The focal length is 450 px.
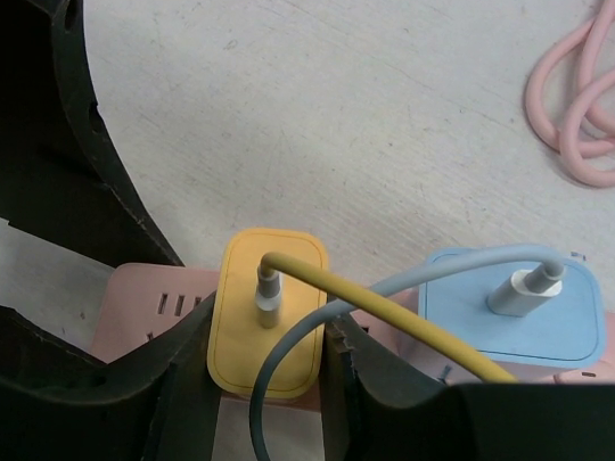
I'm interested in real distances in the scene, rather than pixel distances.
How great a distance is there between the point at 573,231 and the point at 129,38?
238 mm

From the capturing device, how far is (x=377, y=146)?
0.216 m

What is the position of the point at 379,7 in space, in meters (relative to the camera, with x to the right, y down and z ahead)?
(0.039, -0.120, 0.246)

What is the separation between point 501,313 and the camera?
0.367 ft

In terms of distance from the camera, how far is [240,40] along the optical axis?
0.774 ft

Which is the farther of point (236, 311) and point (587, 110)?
point (587, 110)

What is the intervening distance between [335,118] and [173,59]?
3.51 inches

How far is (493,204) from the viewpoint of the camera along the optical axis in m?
0.208

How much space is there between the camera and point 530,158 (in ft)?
0.711

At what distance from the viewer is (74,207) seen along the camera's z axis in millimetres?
143

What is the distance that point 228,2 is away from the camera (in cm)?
24.4

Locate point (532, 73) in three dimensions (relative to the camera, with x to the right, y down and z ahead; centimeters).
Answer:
(11.4, -8.0, 23.4)

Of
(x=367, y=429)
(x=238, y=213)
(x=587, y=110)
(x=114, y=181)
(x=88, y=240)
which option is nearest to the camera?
(x=367, y=429)

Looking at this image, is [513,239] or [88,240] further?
[513,239]

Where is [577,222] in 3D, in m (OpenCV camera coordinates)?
(0.123, -0.003, 0.206)

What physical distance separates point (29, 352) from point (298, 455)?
0.353ft

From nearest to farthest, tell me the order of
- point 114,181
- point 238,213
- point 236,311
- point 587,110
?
point 236,311 → point 114,181 → point 238,213 → point 587,110

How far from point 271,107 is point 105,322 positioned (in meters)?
0.127

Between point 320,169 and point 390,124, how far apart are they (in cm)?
4.2

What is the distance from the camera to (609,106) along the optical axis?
0.229 meters

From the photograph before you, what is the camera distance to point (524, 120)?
224mm

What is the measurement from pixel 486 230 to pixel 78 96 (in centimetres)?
16.9

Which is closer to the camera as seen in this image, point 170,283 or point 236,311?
point 236,311
